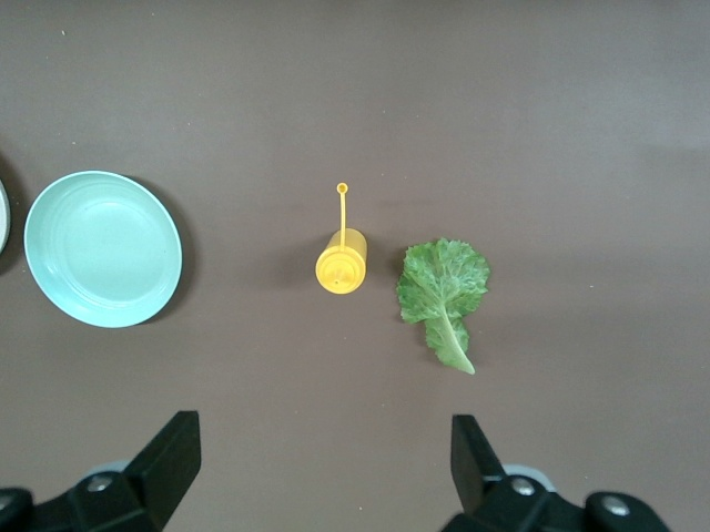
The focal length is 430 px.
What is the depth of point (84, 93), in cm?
51.9
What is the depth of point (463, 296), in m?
0.542
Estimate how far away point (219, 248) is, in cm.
55.2
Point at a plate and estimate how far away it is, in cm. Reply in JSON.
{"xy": [102, 238], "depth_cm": 54.8}
